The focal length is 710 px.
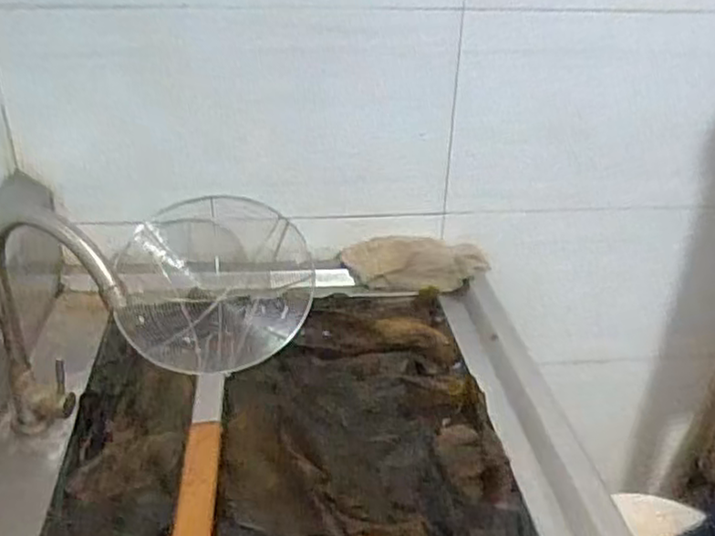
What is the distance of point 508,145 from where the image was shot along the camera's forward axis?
1040 mm

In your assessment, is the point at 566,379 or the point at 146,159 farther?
the point at 566,379

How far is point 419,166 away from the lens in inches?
41.36

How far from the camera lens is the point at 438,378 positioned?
841 millimetres

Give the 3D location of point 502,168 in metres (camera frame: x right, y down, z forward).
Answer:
(0.217, -0.150, 1.064)

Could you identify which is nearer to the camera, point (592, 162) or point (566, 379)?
point (592, 162)

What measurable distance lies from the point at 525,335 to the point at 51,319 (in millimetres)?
755

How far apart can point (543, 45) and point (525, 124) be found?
11.3cm

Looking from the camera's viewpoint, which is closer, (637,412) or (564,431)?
(564,431)

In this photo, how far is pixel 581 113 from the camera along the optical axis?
3.553ft

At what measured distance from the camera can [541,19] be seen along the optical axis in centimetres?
93.6

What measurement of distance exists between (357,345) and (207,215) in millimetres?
287

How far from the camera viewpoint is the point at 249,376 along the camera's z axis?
2.633 feet

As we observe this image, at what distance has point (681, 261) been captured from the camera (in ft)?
3.891

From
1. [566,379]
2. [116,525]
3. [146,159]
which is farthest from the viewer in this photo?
[566,379]

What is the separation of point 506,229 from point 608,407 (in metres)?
0.448

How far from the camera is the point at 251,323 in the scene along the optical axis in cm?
91.4

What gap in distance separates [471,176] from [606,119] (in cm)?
23.9

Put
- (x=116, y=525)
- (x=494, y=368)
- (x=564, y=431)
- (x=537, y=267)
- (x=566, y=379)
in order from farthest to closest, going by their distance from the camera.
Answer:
(x=566, y=379) > (x=537, y=267) > (x=494, y=368) > (x=564, y=431) > (x=116, y=525)

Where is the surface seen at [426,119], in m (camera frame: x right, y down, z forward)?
(0.104, -0.223, 1.067)

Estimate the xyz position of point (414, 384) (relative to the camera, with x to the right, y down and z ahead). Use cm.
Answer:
(6.6, 13.5, 82.7)

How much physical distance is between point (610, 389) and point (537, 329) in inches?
8.20

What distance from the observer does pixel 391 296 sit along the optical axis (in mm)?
1017
